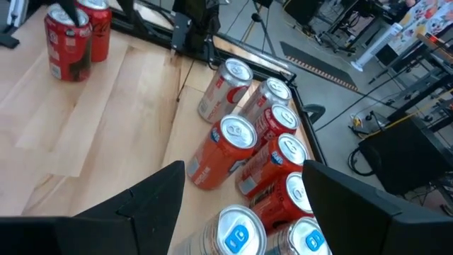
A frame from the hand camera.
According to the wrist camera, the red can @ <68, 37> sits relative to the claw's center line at 6.5 cm up.
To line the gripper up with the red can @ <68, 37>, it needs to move 25.9 cm to the left.
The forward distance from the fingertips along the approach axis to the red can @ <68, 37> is 29.0 cm.
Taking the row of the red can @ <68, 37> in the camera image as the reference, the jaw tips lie below it.
